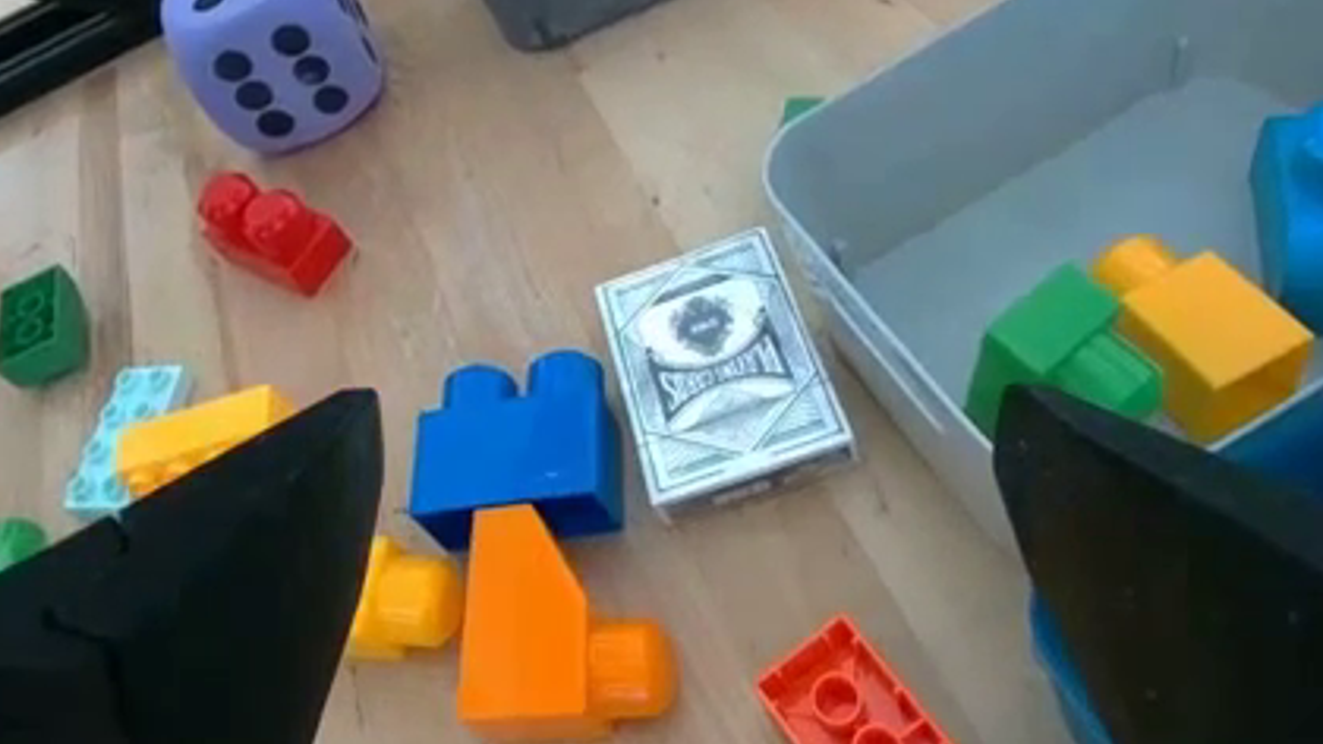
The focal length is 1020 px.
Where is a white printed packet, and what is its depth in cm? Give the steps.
Pixel: (722, 370)
Edges: (624, 402), (810, 340)
Size in the image = sqrt((810 - 624)^2 + (402 - 340)^2) = 196 px
Real size ≈ 6.4 cm
Distance = focal length * real size / size in the image = 1020 * 6.4 / 196 = 33.3 cm
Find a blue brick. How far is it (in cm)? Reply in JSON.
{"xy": [518, 439], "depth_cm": 32.9}
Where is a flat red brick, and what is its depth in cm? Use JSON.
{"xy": [867, 720], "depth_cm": 26.4}
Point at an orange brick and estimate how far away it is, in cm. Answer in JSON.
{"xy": [518, 619], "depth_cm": 29.3}
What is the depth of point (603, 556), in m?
0.328
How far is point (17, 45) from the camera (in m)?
0.627
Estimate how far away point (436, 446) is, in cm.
33.7
